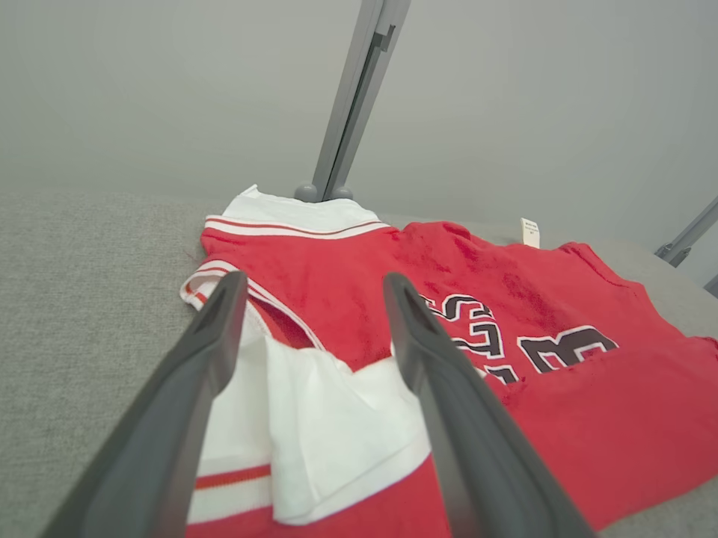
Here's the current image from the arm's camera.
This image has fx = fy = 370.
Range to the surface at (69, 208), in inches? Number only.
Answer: 9.6
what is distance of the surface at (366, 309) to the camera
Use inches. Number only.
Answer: 9.7
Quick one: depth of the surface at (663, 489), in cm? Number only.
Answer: 21.1
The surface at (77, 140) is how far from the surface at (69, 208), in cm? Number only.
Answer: 32.6
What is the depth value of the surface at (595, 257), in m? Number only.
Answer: 0.425
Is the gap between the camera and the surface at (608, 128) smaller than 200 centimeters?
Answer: yes
